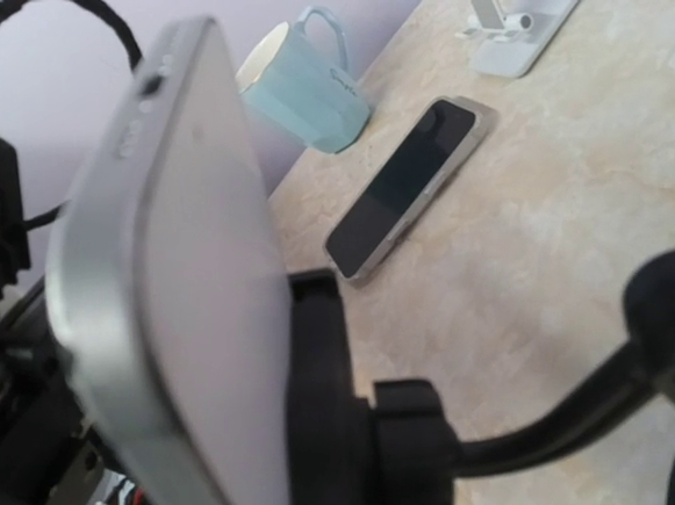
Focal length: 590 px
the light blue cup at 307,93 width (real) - 12.0 cm
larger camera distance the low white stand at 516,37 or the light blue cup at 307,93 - the light blue cup
